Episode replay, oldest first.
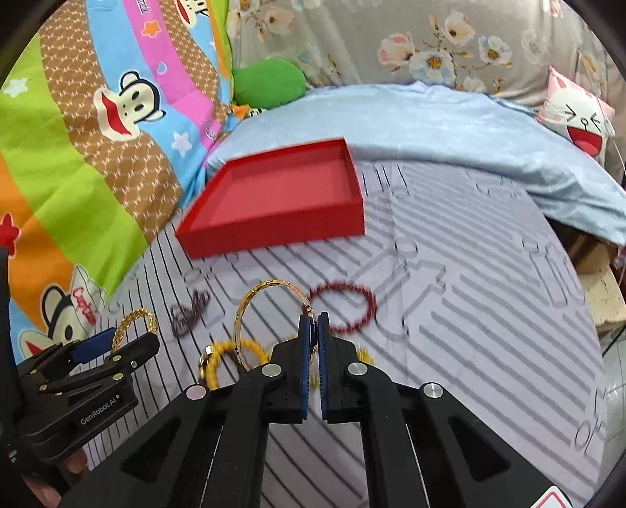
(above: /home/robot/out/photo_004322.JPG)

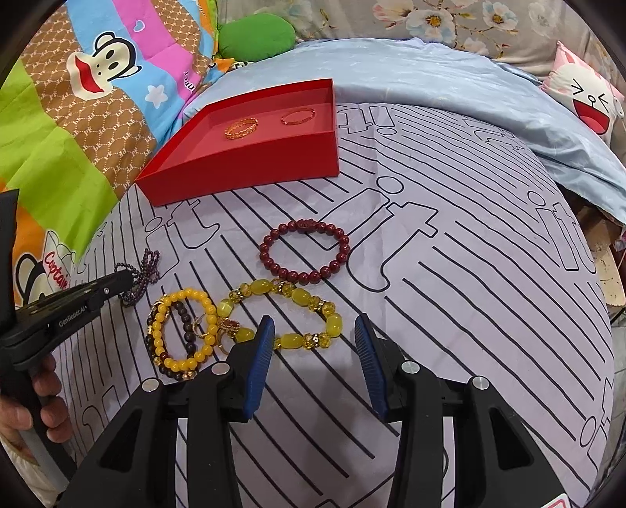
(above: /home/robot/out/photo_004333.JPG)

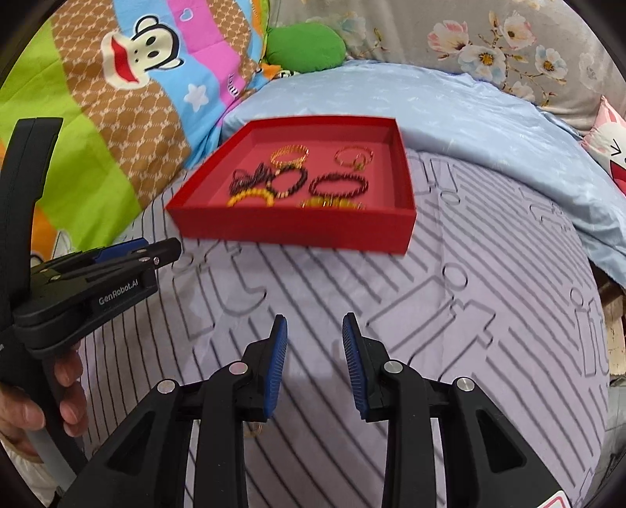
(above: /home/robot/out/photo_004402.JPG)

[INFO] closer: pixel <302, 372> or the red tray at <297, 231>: pixel <302, 372>
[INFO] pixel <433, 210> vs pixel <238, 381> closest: pixel <238, 381>
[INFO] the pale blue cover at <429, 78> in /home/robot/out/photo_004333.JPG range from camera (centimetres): 33.7
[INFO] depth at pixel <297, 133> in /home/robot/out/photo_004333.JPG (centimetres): 29.9
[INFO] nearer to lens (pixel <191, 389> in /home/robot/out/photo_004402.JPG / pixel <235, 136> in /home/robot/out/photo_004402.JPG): pixel <191, 389> in /home/robot/out/photo_004402.JPG
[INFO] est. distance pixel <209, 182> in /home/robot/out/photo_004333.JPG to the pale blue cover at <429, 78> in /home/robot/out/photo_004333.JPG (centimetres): 45.6
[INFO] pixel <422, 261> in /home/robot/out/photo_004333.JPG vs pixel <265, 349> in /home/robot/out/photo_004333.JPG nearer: pixel <265, 349> in /home/robot/out/photo_004333.JPG
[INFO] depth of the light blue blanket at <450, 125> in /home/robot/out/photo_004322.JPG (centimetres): 45.1
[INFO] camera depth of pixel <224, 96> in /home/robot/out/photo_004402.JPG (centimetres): 42.6
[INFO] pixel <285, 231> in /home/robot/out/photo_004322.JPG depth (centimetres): 27.1
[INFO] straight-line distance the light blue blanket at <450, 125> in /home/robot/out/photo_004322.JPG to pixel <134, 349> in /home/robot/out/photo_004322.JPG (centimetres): 68.4
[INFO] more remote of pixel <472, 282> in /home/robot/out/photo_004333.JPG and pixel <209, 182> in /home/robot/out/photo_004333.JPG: pixel <209, 182> in /home/robot/out/photo_004333.JPG
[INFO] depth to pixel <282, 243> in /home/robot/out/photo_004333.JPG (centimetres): 19.0
